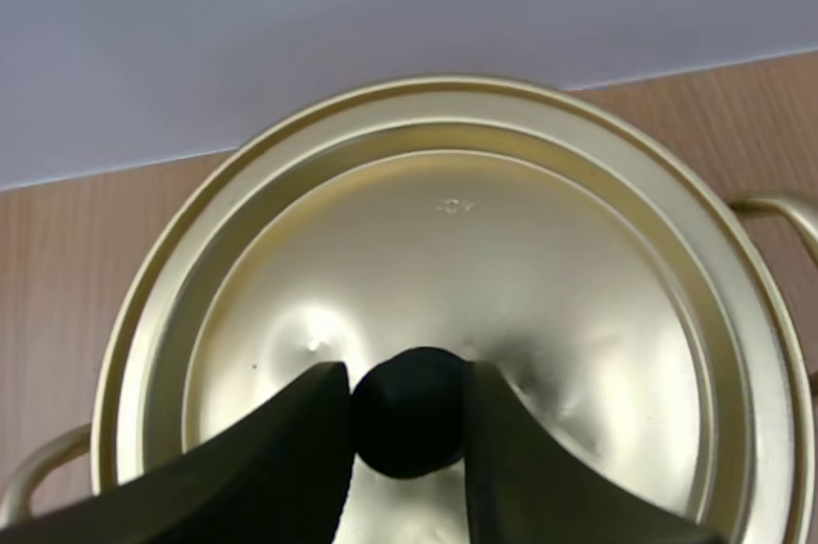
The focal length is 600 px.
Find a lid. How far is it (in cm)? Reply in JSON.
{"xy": [488, 220], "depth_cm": 15.8}
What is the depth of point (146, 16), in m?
0.160
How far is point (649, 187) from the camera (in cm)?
15.1
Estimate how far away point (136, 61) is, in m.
0.181
